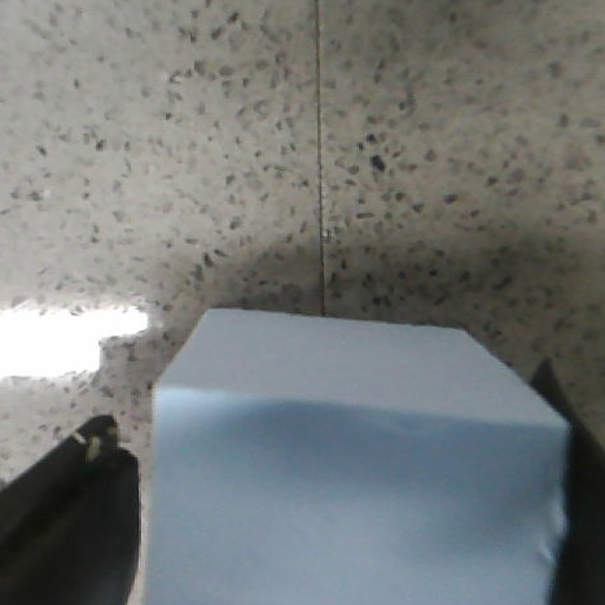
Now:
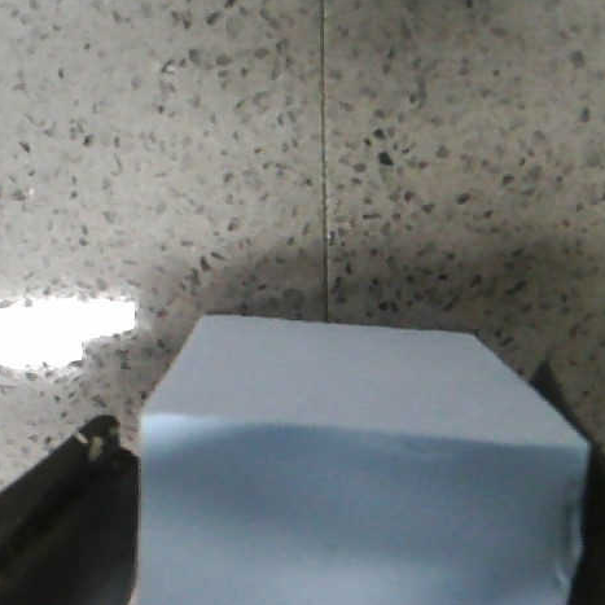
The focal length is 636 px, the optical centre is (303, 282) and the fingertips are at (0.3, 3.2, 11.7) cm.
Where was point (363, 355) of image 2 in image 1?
[356, 342]
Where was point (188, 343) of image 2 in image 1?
[194, 333]
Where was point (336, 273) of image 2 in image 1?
[332, 269]
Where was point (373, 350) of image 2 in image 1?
[366, 338]
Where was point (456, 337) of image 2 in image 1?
[447, 330]
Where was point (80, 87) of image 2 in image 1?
[94, 96]
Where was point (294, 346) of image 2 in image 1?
[292, 334]
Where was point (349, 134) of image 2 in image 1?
[343, 138]
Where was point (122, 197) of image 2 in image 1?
[131, 197]
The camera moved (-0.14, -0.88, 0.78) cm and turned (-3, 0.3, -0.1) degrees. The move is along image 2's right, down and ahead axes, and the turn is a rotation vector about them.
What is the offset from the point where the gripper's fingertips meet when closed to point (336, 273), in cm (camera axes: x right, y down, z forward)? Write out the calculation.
Same point in image 1: (332, 269)
Lens distortion: small
Without the rotation = (332, 269) rotated by (3, -0.3, 0.1) degrees = (329, 236)
Disparity in y = 236 - 273 = -37 px
Pixels from centre = 236 - 282 = -46 px
Depth = (focal length · move down - pixels from centre · move ahead) / disparity = (636 · (-0.88) - (-46) · 0.78) / (-37) = (-559.68 - (-35.88)) / (-37) = -523.8 / (-37) = 14.2 cm
Right of the camera = (x - centre x) · depth / focal length = (336 - 303) · 14.2 / 636 = 0.7 cm
Down from the camera = (y - centre y) · depth / focal length = (273 - 282) · 14.2 / 636 = -0.2 cm
Offset = (right, down, depth) - fingertips = (0.7, -0.2, 14.2) - (0.3, 3.2, 11.7) = (0.4, -3.4, 2.5) cm
Between the fingers? no
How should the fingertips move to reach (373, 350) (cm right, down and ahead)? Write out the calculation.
Same point in image 1: (366, 338)
Lens distortion: small
Without the rotation = (366, 338) rotated by (3, -0.3, 0.1) degrees = (362, 305)
Disparity in y = 305 - 350 = -45 px
Pixels from centre = 305 - 282 = 23 px
Depth = (focal length · move down - pixels from centre · move ahead) / disparity = (636 · (-0.88) - 23 · 0.78) / (-45) = (-559.68 - 17.94) / (-45) = -577.62 / (-45) = 12.8 cm
Right of the camera = (x - centre x) · depth / focal length = (373 - 303) · 12.8 / 636 = 1.4 cm
Down from the camera = (y - centre y) · depth / focal length = (350 - 282) · 12.8 / 636 = 1.4 cm
Offset = (right, down, depth) - fingertips = (1.4, 1.4, 12.8) - (0.3, 3.2, 11.7) = (1.1, -1.8, 1.1) cm
Between the fingers? no
